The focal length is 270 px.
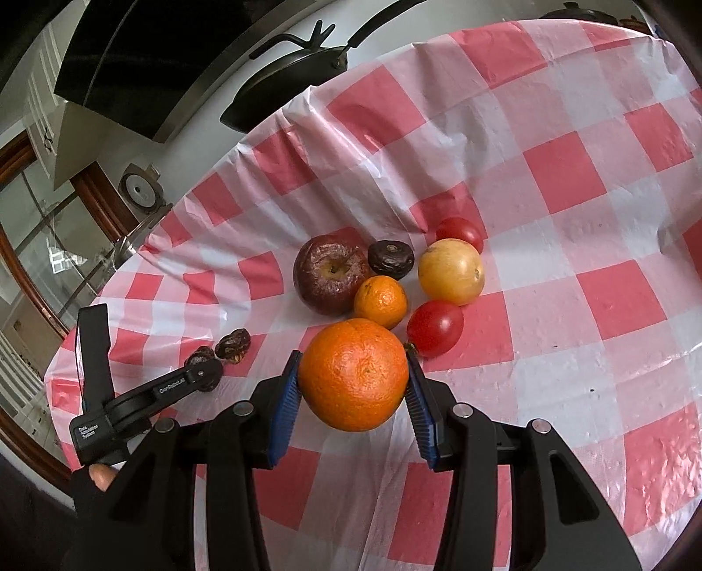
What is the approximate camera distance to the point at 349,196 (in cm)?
21.7

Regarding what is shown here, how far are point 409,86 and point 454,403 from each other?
195 mm

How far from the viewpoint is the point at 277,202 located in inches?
9.67

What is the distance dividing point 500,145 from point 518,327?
0.438 ft

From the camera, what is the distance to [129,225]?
1185 mm

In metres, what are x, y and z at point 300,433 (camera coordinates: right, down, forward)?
(-0.035, 0.095, 0.163)

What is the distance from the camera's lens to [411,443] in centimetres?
12.4

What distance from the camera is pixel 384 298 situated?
0.590ft

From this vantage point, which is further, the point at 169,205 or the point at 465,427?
the point at 169,205

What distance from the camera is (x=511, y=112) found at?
0.138 metres

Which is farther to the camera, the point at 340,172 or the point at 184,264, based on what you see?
the point at 184,264

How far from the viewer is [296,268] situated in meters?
0.211

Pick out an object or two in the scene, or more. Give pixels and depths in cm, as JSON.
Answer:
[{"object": "wrinkled apple", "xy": [329, 272], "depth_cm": 20.6}]

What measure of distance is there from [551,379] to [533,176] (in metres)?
0.150

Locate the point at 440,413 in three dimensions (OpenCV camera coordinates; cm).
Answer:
(2.8, 3.8, 7.6)

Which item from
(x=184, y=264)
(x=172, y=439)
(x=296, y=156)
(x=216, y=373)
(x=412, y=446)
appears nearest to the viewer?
(x=172, y=439)

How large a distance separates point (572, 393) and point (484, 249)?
133 mm

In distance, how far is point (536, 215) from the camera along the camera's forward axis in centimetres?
16.8
